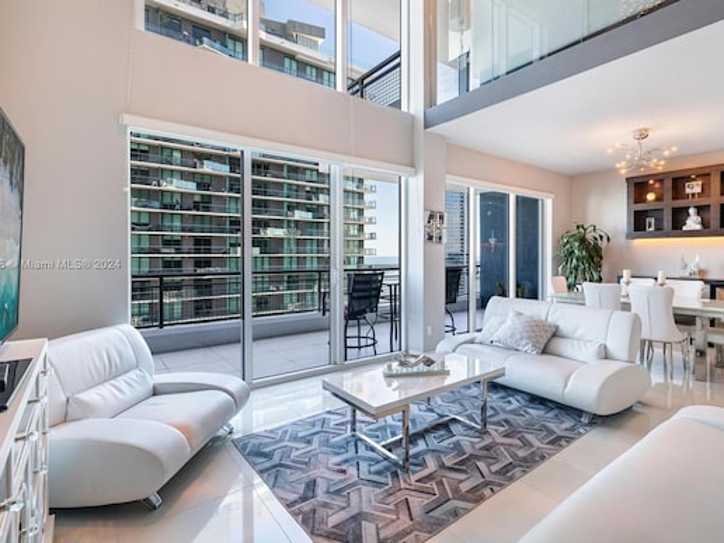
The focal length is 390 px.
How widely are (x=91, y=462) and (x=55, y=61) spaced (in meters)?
2.72

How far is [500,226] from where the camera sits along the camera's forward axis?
620 cm

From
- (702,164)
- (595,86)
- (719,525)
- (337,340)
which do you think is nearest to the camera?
(719,525)

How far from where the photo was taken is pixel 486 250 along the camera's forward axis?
20.0 ft

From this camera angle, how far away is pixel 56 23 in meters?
2.90

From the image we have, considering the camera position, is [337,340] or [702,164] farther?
[702,164]

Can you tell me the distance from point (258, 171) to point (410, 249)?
2047mm

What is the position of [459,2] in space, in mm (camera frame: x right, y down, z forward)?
(1246, -3415, 4780)

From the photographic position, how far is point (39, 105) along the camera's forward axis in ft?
9.36

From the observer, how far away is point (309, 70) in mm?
4244

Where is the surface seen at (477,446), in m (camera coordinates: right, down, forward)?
(0.79, 1.18, 2.59)

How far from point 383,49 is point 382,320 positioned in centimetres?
350

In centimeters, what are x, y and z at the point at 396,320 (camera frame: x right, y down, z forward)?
(47, 64, 511)

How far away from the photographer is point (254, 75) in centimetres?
373

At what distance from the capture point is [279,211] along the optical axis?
409 centimetres

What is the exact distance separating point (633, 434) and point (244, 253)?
3.52 metres

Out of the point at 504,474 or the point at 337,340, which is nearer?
the point at 504,474

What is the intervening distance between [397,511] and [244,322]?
2.35 meters

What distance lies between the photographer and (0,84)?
8.95 ft

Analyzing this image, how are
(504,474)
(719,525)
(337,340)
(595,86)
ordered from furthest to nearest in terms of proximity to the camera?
(337,340), (595,86), (504,474), (719,525)

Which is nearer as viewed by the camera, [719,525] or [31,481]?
[719,525]

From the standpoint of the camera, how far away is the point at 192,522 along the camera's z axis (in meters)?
1.99

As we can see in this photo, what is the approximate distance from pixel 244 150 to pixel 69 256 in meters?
1.65
